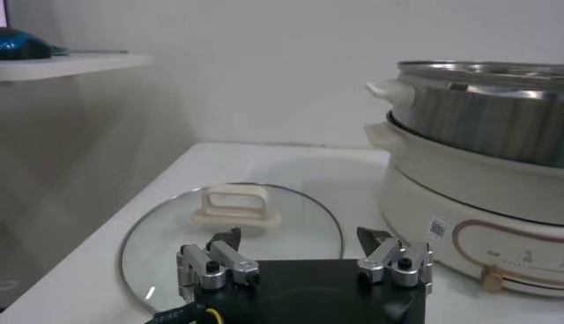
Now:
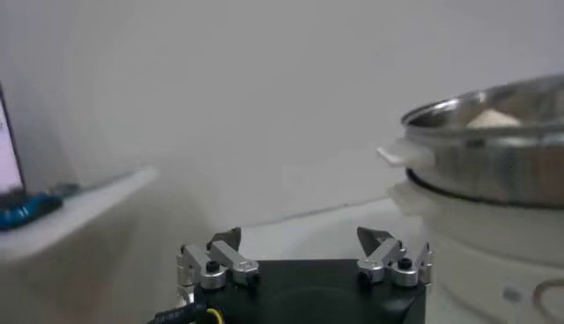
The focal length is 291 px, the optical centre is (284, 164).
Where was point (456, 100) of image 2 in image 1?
[458, 64]
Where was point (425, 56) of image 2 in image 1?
[446, 19]
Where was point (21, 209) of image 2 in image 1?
[8, 41]
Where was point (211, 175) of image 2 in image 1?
[205, 82]
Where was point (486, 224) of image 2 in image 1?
[441, 165]
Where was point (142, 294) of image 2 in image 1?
[113, 180]
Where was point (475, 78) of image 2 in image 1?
[485, 56]
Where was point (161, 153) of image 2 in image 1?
[159, 45]
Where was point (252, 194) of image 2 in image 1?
[240, 111]
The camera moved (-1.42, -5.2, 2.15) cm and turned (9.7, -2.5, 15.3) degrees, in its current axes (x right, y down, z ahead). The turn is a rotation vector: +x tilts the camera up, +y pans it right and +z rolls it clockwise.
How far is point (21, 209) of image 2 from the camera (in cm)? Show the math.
Match in image 1: (8, 41)
Lens distortion: small
Corrected for the turn = (8, 41) rotated by (-9.7, 2.5, -15.3) degrees = (25, 167)
Shift in y = 167 - 209 = -42 px
Pixels from centre = 167 - 164 = 3 px
Depth = (focal length * move down - pixels from centre * move ahead) / shift = (291 * (-5.2) - 3 * 2.15) / (-42) = (-1513.2 - 6.45) / (-42) = -1519.65 / (-42) = 36.2 cm
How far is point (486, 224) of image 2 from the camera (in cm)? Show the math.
Match in image 1: (441, 165)
Lens distortion: small
Corrected for the turn = (441, 165) rotated by (-9.7, 2.5, -15.3) degrees = (459, 170)
Shift in y = 170 - 224 = -54 px
Pixels from centre = 170 - 164 = 6 px
Depth = (focal length * move down - pixels from centre * move ahead) / shift = (291 * (-5.2) - 6 * 2.15) / (-54) = (-1513.2 - 12.9) / (-54) = -1526.1 / (-54) = 28.3 cm
